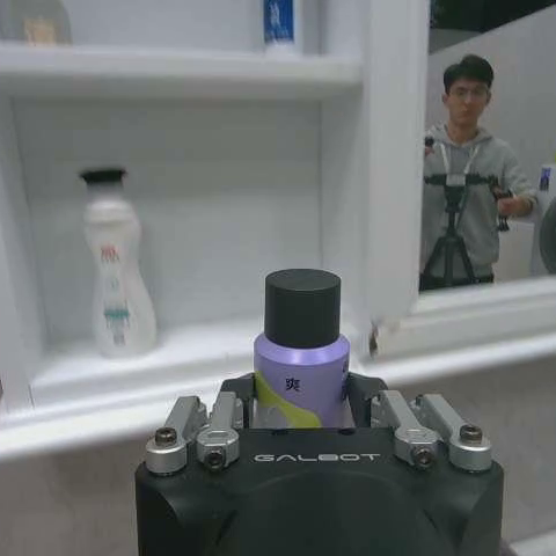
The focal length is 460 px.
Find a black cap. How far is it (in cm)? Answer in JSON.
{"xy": [100, 176], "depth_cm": 36.3}
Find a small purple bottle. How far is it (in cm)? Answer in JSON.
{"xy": [301, 352], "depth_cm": 18.1}
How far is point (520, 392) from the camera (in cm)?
57.6
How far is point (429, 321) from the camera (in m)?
0.39
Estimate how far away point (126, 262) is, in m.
0.38
